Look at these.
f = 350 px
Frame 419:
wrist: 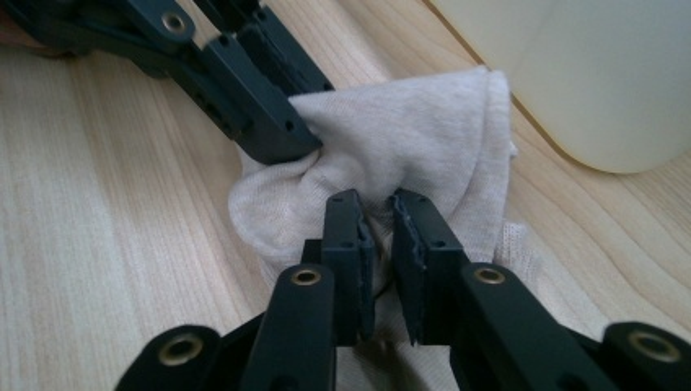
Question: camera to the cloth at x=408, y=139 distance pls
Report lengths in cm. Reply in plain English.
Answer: The range from the camera to the cloth at x=408, y=139 is 9cm.

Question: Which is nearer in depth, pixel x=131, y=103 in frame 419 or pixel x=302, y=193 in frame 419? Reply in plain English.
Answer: Of pixel x=131, y=103 in frame 419 and pixel x=302, y=193 in frame 419, the one in front from the camera's view is pixel x=302, y=193 in frame 419.

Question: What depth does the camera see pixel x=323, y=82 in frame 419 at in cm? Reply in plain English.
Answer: From the lens, pixel x=323, y=82 in frame 419 is about 11cm away.

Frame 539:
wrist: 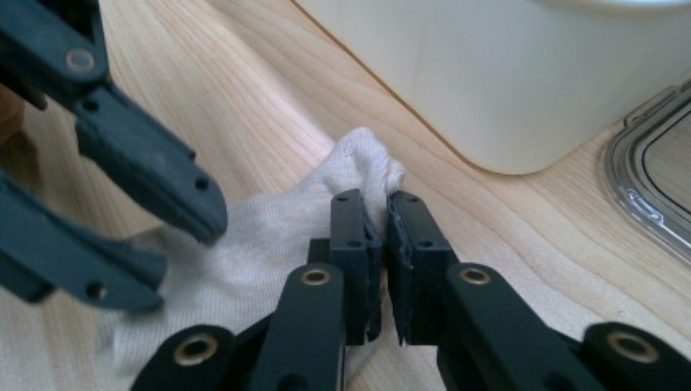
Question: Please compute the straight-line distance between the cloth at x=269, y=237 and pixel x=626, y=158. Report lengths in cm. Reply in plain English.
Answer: A string stretched from the cloth at x=269, y=237 to pixel x=626, y=158 would measure 15cm.

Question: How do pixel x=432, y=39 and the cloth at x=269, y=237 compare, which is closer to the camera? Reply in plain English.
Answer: Pixel x=432, y=39 and the cloth at x=269, y=237 differ in depth, and the closer of them is the cloth at x=269, y=237.

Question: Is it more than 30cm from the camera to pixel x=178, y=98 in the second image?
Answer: nope

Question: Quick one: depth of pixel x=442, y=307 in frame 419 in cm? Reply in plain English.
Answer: The distance between the camera and pixel x=442, y=307 in frame 419 comes out to 7cm.

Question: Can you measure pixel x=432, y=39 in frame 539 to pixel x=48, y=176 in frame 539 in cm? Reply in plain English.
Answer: Measured point to point, pixel x=432, y=39 in frame 539 and pixel x=48, y=176 in frame 539 are 16cm apart.

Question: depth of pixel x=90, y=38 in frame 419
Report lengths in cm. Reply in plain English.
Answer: Pixel x=90, y=38 in frame 419 is at a depth of 8cm.

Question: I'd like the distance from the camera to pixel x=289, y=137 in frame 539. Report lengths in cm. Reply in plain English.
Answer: The depth of pixel x=289, y=137 in frame 539 is 16cm.

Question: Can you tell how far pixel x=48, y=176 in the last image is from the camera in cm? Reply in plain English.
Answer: The depth at pixel x=48, y=176 in the last image is 15cm.

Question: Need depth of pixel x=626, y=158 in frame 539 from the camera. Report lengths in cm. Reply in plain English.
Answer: The range from the camera to pixel x=626, y=158 in frame 539 is 14cm.

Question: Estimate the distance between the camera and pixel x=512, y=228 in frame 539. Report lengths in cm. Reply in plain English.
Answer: The distance between the camera and pixel x=512, y=228 in frame 539 comes out to 13cm.

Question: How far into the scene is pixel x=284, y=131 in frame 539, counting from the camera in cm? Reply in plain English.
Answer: Seen from the camera, pixel x=284, y=131 in frame 539 lies at a depth of 16cm.

